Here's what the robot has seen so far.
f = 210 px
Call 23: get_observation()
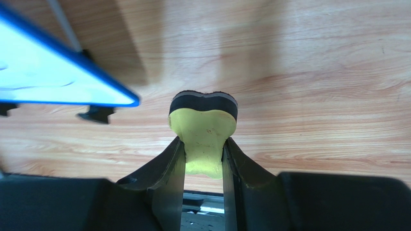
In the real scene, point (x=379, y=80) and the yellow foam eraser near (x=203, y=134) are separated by 13.1 cm, point to point.
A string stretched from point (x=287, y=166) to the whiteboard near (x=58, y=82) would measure 21.9 cm.
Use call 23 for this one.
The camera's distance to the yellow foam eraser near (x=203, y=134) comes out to 11.8 cm.
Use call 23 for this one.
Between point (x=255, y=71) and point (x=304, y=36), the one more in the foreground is point (x=304, y=36).
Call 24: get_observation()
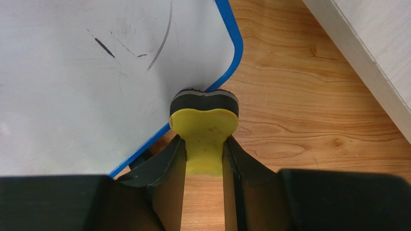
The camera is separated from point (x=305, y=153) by 17.8 cm.
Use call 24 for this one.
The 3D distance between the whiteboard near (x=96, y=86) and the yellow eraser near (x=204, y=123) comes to 8.4 cm.
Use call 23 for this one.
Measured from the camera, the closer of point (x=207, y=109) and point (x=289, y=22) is point (x=207, y=109).
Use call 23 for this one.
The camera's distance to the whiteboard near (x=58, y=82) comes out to 14.6 cm.
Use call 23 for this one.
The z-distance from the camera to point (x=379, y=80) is 14.4 cm.
